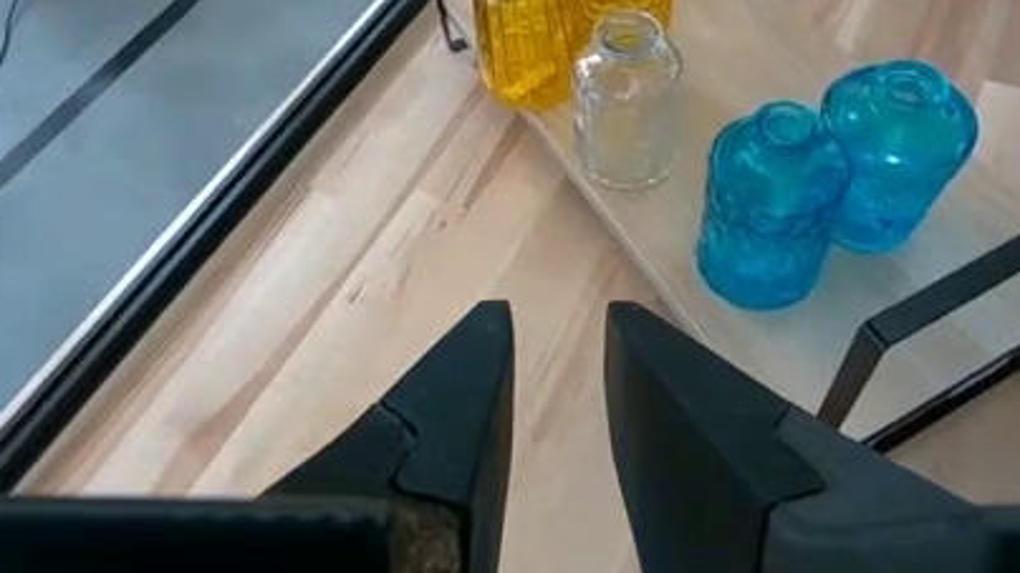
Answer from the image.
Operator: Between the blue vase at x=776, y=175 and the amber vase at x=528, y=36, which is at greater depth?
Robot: The amber vase.
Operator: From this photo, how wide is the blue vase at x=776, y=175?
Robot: 0.058 metres.
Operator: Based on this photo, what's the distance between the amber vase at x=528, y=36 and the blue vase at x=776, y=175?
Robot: 0.191 metres.
